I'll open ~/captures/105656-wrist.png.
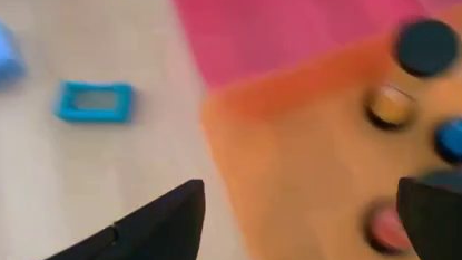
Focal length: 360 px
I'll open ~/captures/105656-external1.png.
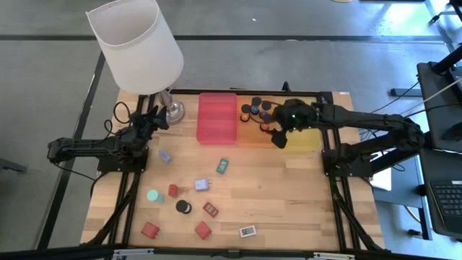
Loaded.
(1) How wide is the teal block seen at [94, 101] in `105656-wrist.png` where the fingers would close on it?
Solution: 1.4 in.
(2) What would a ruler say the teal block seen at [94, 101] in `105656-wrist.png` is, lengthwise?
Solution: 2.6 in.
